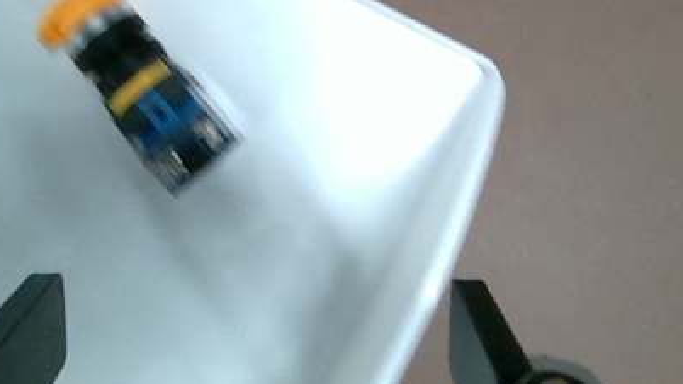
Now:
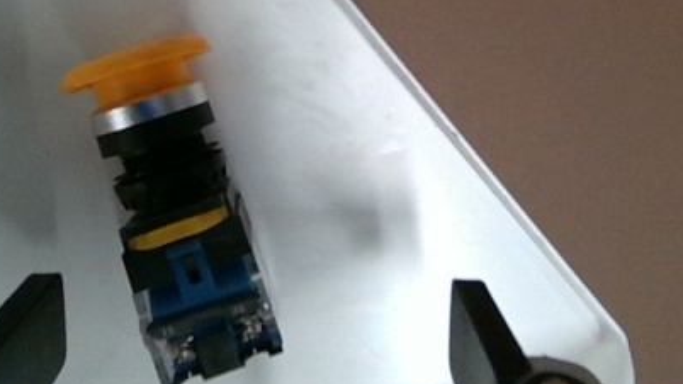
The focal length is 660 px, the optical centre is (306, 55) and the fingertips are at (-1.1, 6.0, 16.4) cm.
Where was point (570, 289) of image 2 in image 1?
[447, 50]
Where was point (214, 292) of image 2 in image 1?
[179, 121]
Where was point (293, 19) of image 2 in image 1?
out of view
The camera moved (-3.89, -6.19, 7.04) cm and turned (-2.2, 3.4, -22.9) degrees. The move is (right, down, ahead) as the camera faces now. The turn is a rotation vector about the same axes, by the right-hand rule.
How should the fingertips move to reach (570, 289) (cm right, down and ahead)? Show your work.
Same point in image 1: (447, 50)
Lens distortion: small
With the camera's turn undone = (447, 50) rotated by (2.2, -3.4, 22.9) degrees = (403, 72)
Disparity in y = 72 - 289 = -217 px
Pixels from centre = 72 - 55 = 17 px
Depth = (focal length * move down - pixels from centre * move ahead) / disparity = (660 * (-6.19) - 17 * 7.04) / (-217) = (-4085.4 - 119.68) / (-217) = -4205.08 / (-217) = 19.4 cm
Right of the camera = (x - centre x) * depth / focal length = (570 - 306) * 19.4 / 660 = 7.8 cm
Down from the camera = (y - centre y) * depth / focal length = (289 - 55) * 19.4 / 660 = 6.9 cm
From the fingertips = (right, down, depth) - fingertips = (7.8, 6.9, 19.4) - (-1.1, 6.0, 16.4) = (8.9, 0.9, 3.0) cm
Is that point where the fingertips would close? no
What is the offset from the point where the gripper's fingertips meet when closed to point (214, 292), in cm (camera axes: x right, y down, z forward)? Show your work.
Same point in image 1: (179, 121)
Lens distortion: small
With the camera's turn undone = (179, 121) rotated by (2.2, -3.4, 22.9) degrees = (128, 34)
Disparity in y = 34 - 292 = -258 px
Pixels from centre = 34 - 55 = -21 px
Depth = (focal length * move down - pixels from centre * move ahead) / disparity = (660 * (-6.19) - (-21) * 7.04) / (-258) = (-4085.4 - (-147.84)) / (-258) = -3937.56 / (-258) = 15.3 cm
Right of the camera = (x - centre x) * depth / focal length = (214 - 306) * 15.3 / 660 = -2.1 cm
Down from the camera = (y - centre y) * depth / focal length = (292 - 55) * 15.3 / 660 = 5.5 cm
From the fingertips = (right, down, depth) - fingertips = (-2.1, 5.5, 15.3) - (-1.1, 6.0, 16.4) = (-1.0, -0.5, -1.1) cm
Is that point where the fingertips would close? yes
